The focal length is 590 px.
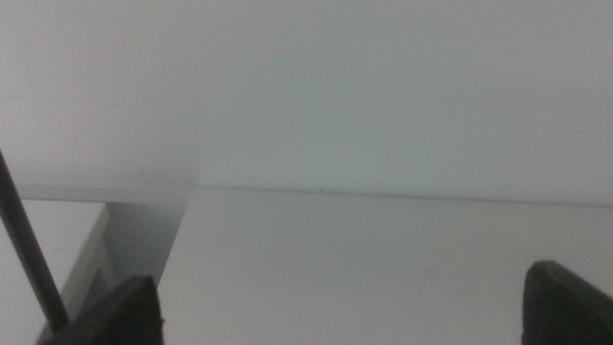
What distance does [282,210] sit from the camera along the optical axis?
2.365 feet

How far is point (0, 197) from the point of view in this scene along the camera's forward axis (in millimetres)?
416

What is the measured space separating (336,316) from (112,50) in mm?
362

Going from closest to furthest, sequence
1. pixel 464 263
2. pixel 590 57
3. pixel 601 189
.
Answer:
pixel 590 57
pixel 464 263
pixel 601 189

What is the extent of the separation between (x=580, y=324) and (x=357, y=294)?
53.8 centimetres

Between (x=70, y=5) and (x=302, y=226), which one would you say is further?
(x=302, y=226)

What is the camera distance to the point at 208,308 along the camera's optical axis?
619 millimetres

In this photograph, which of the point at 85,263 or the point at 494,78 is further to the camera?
the point at 85,263

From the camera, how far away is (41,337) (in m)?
0.599

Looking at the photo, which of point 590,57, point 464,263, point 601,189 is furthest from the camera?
point 601,189

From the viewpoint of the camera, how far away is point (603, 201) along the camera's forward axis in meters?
0.703

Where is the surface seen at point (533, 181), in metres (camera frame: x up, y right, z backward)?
(-0.011, 0.267, -0.692)

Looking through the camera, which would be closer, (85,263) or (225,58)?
(225,58)

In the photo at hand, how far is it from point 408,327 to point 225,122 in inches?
11.78

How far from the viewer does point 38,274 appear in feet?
1.561

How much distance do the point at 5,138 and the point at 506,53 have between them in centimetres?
57.8

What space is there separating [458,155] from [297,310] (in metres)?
0.252

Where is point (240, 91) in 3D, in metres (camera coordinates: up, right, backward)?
(0.089, -0.071, -0.649)

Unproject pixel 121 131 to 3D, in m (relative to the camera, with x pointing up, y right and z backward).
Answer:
(0.047, -0.215, -0.700)

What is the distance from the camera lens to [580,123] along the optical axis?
2.090 ft

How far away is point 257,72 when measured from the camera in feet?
2.070

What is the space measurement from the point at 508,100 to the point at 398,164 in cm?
14.4

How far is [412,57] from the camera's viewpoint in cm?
60.1
